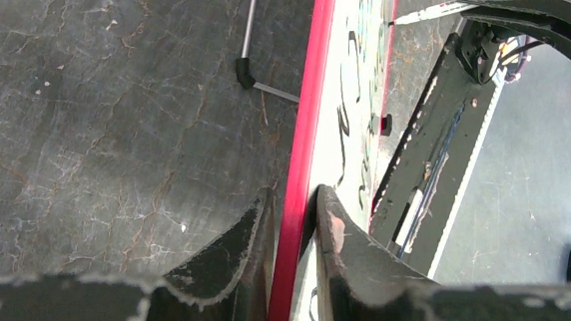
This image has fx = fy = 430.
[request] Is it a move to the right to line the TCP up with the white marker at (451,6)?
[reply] Yes.
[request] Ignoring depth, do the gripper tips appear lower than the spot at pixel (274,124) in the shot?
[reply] Yes.
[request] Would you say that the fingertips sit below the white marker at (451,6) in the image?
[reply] Yes.
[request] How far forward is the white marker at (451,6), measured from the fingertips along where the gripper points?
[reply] 9.0 inches.
